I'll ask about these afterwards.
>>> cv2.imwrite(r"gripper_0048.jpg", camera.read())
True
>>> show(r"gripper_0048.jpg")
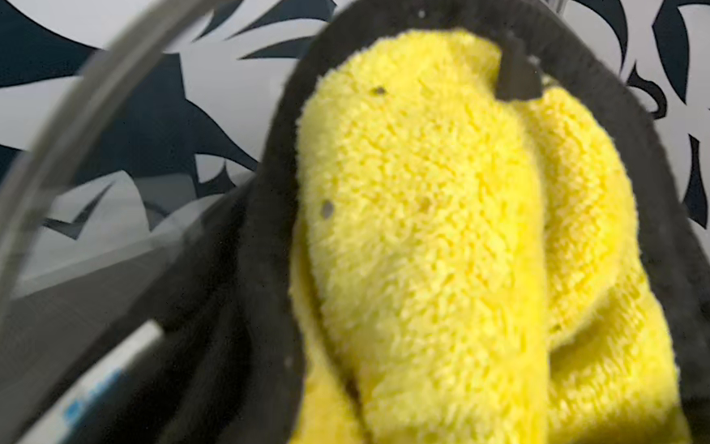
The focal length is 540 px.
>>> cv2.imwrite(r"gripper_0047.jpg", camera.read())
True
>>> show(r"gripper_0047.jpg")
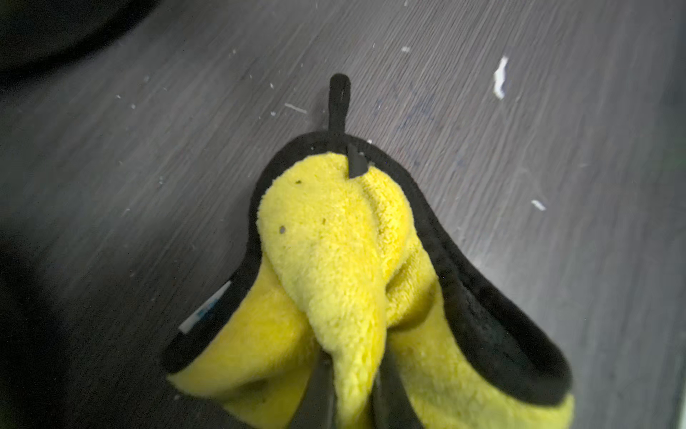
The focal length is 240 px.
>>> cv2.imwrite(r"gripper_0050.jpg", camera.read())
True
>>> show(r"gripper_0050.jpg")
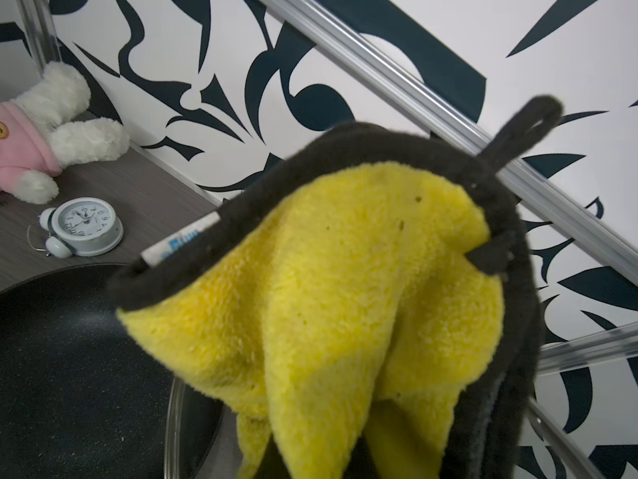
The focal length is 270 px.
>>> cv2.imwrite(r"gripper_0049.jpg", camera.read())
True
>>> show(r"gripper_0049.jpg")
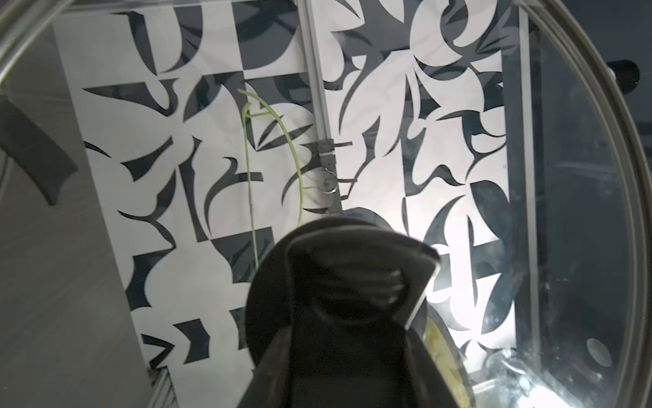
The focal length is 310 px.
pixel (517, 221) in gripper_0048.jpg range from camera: 0.08 m
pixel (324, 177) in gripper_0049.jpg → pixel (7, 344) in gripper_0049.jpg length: 0.53 m
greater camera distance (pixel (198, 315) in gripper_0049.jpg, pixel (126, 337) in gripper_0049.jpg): pixel (198, 315) in gripper_0049.jpg
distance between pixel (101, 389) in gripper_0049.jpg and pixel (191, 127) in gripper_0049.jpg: 0.45 m
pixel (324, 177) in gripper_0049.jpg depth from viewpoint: 0.71 m
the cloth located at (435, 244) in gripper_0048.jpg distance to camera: 0.08 m
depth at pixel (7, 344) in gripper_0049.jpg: 0.39 m
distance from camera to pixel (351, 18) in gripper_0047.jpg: 0.19 m
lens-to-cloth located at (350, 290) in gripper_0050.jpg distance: 0.07 m
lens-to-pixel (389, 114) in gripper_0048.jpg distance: 0.08 m
